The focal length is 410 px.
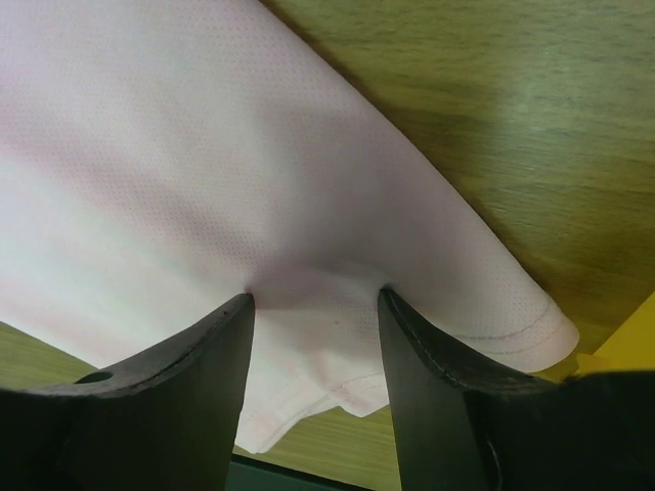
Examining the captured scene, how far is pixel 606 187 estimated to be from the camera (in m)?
0.106

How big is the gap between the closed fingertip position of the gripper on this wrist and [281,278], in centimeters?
1.5

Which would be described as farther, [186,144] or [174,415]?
[186,144]

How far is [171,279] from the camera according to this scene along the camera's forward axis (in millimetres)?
159

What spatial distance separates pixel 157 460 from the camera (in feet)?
0.220

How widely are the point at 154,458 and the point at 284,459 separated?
0.818ft

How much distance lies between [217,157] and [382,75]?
0.053m

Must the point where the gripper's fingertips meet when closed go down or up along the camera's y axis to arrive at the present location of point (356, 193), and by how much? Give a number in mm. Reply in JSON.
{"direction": "up", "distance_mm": 35}

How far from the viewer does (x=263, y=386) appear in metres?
0.195

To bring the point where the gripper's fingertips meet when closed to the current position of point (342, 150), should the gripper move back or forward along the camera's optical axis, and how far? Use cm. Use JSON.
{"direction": "back", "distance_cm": 3.8}

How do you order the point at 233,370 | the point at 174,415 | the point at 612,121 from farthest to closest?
the point at 233,370 > the point at 612,121 > the point at 174,415

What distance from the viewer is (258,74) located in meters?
0.102

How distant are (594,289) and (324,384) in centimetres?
11.4

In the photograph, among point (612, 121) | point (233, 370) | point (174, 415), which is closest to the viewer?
point (174, 415)

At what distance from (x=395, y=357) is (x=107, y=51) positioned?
112mm

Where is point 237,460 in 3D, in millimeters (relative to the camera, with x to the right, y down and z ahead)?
(-70, 164, 309)

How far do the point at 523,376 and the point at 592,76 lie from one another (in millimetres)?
68

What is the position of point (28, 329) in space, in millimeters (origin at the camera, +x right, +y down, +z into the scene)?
(-154, 42, 204)

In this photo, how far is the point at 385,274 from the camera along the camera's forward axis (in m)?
0.137

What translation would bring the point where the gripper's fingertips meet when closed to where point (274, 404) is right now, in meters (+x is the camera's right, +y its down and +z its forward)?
(-0.022, 0.060, 0.055)

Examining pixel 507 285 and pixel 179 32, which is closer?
pixel 179 32

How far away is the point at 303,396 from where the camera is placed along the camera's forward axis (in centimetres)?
19.4

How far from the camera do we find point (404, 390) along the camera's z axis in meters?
0.097

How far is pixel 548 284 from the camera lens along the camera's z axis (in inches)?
5.18

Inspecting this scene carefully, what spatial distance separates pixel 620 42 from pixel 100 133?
13.6 centimetres

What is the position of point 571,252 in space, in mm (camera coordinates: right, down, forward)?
(73, 1, 121)
